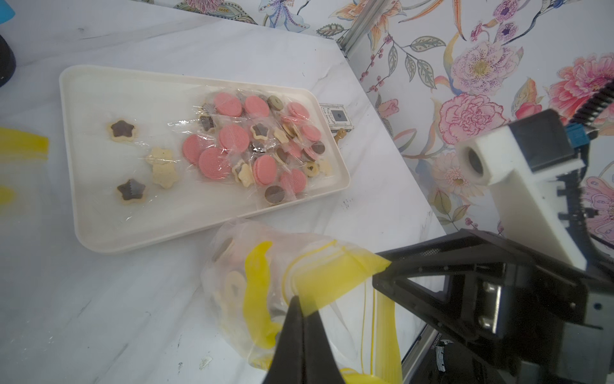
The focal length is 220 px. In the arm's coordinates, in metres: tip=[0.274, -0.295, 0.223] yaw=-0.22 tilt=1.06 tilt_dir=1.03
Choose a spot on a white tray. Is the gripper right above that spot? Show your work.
White tray: pixel (152, 98)
Spot straight below the gripper: (216, 313)
Gap right in the image ≈ -0.137 m
Gap up in the image ≈ 0.252 m
Image right, in the arm's axes = (cos(yaw), sin(yaw)) = (cos(-0.22), sin(-0.22)) = (0.976, -0.218)
Image up, in the arm's axes = (-sin(yaw), cos(yaw)) = (0.218, 0.976)
Move = gap right × image right + gap up × image up = -0.137 × (0.976, -0.218) + 0.252 × (0.218, 0.976) = (-0.079, 0.276) m
New position = tip + move = (0.274, -0.295) + (-0.079, 0.276) = (0.195, -0.019) m
Length of the move = √((-0.079)² + 0.276²) = 0.287 m
Lined up (within 0.02 m)? 0.287 ≥ 0.02, so no
